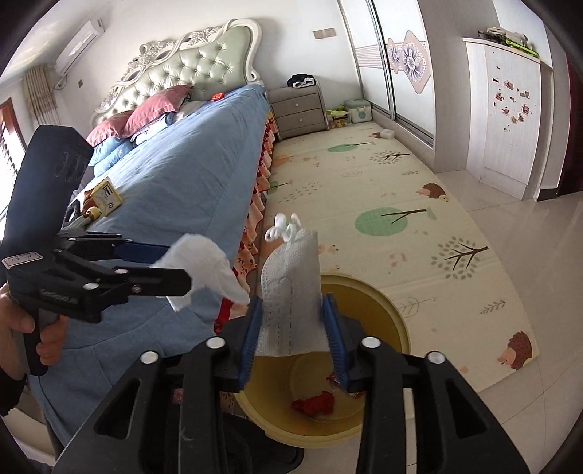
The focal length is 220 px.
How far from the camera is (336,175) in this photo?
1.102 meters

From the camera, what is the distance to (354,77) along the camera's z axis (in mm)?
1564

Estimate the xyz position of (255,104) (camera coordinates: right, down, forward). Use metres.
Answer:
(-0.209, -0.858, 1.156)

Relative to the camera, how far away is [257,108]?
45.75 inches

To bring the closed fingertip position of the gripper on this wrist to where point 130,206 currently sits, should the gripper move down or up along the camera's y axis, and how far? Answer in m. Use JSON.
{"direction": "up", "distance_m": 0.098}

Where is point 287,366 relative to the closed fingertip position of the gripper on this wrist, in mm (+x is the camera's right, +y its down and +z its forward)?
(-7, 266, 375)

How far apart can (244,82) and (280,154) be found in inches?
32.18

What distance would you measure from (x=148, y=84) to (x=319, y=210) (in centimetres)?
208.9

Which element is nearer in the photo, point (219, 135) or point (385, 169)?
point (219, 135)

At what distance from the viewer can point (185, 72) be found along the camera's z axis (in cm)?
138.9

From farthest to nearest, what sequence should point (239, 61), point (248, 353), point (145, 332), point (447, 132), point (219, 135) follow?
1. point (239, 61)
2. point (447, 132)
3. point (219, 135)
4. point (145, 332)
5. point (248, 353)

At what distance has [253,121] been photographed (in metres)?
1.016

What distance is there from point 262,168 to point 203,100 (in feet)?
4.249

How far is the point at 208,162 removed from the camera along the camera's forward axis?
20.97 inches

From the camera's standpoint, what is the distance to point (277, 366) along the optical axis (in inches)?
18.11

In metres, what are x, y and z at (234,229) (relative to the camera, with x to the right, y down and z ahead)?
(-0.149, -0.043, 0.587)

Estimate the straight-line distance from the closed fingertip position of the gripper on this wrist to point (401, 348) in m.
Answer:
0.242

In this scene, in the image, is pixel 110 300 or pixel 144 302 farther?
pixel 144 302

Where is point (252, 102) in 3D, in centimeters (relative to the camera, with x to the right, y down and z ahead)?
(-22.0, -83.4, 110.1)

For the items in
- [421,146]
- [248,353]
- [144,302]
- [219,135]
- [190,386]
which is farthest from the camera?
[421,146]

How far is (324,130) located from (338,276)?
1608 mm

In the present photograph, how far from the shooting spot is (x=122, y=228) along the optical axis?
257 mm

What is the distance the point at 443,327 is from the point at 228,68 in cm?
218.1

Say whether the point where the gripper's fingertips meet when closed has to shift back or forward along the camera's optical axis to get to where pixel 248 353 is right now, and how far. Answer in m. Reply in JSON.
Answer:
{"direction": "back", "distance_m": 0.051}

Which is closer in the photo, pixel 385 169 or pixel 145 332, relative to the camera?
pixel 145 332

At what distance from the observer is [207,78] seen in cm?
146.0

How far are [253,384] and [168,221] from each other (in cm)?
32.1
